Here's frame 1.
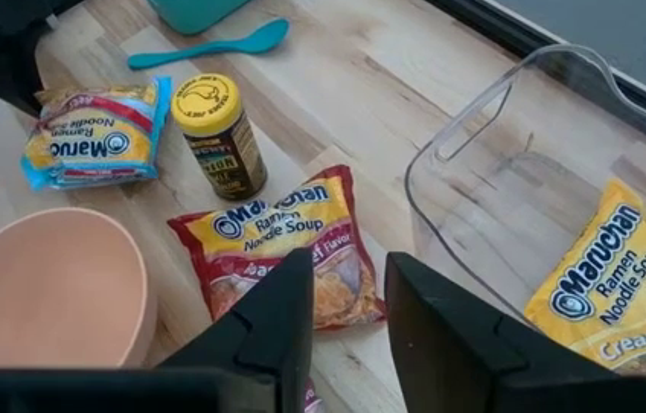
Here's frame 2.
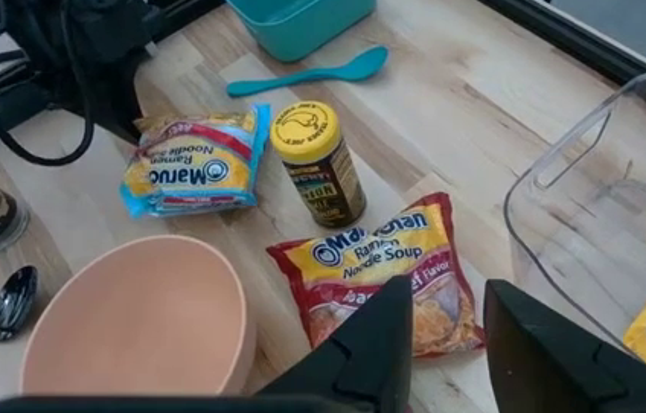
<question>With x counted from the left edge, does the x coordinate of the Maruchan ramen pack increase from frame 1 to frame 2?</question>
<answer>yes</answer>
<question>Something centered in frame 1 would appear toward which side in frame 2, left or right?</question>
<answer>right</answer>
